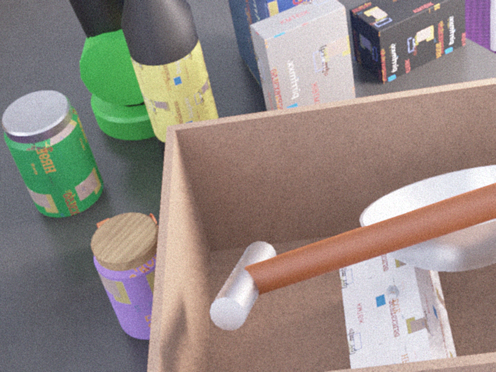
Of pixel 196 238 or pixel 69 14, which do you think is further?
pixel 69 14

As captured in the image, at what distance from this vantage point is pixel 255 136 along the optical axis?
847mm

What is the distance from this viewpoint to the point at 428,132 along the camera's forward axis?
33.31 inches

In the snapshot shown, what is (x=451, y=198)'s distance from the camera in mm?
656

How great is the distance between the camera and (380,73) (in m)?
1.104

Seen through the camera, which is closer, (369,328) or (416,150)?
(369,328)

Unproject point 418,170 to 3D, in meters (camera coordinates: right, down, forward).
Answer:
(0.164, -0.015, 0.878)

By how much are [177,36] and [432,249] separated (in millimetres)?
388

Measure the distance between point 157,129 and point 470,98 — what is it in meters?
0.368

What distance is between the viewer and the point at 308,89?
948mm

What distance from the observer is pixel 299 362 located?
832 millimetres

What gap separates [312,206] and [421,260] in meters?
0.220

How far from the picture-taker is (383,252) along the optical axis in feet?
2.210

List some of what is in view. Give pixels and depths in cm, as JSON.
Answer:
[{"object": "hammer", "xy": [344, 251], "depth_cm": 67.8}]

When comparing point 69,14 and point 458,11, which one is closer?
point 458,11

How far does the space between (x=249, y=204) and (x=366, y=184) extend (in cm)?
11.6

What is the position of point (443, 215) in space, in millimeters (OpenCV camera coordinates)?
(140, 21, 652)

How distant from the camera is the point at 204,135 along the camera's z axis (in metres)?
0.845
